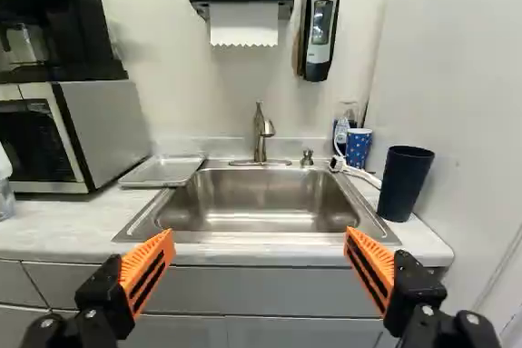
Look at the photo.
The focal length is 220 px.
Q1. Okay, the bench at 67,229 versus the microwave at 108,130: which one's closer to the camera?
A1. bench

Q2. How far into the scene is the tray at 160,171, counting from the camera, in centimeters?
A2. 82.6

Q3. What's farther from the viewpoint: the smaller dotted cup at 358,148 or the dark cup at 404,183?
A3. smaller dotted cup

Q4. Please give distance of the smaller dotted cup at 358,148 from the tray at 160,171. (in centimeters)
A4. 74.2

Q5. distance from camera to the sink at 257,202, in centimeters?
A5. 90.2

